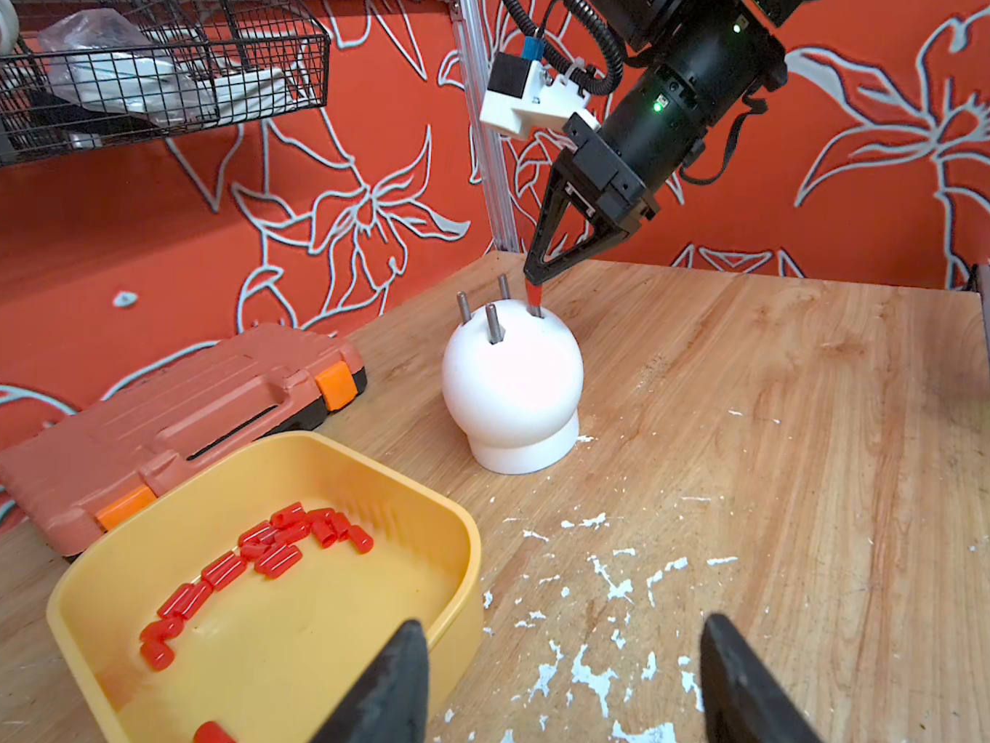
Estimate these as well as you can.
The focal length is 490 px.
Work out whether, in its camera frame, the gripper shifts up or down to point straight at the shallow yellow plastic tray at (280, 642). Down from the camera's view.
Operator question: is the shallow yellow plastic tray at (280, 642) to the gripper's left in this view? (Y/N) Y.
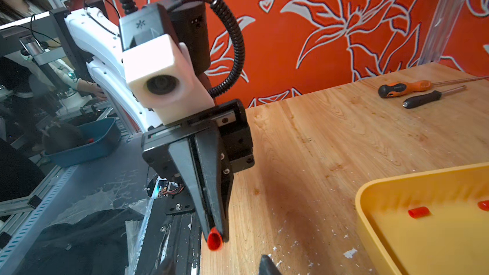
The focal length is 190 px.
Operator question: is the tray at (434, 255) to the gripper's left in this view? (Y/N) N.
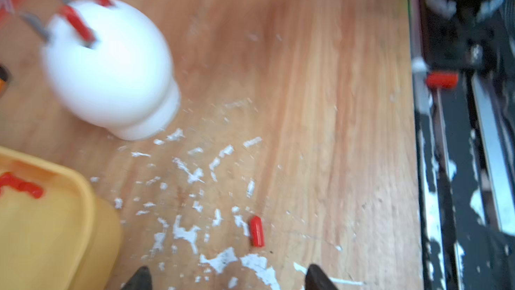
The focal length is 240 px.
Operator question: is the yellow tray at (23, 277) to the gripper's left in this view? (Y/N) Y.
